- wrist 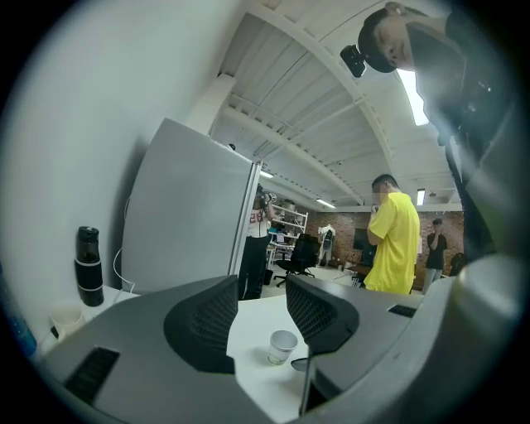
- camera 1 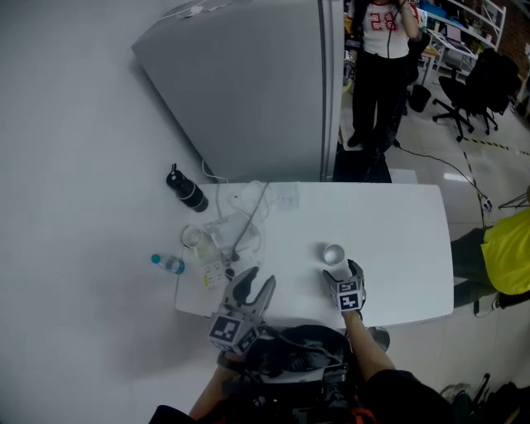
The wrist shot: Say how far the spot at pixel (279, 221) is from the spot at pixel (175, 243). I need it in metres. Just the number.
3.71
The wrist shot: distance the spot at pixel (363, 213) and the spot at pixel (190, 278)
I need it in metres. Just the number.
5.39
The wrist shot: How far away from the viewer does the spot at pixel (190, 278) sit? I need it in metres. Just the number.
0.50
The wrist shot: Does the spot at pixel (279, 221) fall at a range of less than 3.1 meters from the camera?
No
